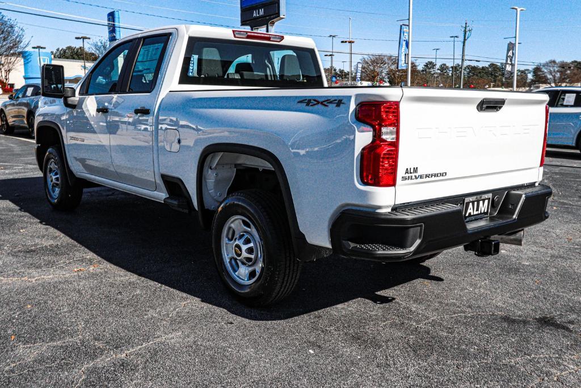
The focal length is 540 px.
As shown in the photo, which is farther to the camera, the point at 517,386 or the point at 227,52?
the point at 227,52

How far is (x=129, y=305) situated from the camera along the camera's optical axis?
3.84 m

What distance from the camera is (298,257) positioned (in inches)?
137

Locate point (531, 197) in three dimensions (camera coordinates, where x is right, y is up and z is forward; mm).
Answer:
(1644, -27, 3672)

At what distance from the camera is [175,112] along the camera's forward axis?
4410mm

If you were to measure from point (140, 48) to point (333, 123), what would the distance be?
2.92 metres

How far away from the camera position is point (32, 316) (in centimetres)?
363

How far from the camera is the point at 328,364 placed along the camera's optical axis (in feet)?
9.92

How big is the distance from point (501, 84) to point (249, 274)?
83259 millimetres

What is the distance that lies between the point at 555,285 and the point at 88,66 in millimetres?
75725

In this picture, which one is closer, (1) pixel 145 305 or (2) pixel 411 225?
(2) pixel 411 225

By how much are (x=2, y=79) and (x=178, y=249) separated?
5697 centimetres

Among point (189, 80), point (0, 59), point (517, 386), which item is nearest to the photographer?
point (517, 386)

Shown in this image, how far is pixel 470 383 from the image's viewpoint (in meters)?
2.84

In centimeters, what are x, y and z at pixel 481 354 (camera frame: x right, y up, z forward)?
(113, -94, 317)

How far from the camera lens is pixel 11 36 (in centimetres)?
4822

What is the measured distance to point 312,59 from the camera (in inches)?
232

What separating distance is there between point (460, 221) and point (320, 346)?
1128 mm

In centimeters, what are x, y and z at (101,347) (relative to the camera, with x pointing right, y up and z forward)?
(-112, -91, 320)

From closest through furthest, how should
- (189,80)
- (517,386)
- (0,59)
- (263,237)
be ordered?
(517,386) < (263,237) < (189,80) < (0,59)

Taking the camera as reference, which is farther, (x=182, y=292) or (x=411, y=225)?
(x=182, y=292)

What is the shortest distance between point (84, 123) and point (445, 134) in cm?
420

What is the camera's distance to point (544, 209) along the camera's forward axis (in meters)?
3.88
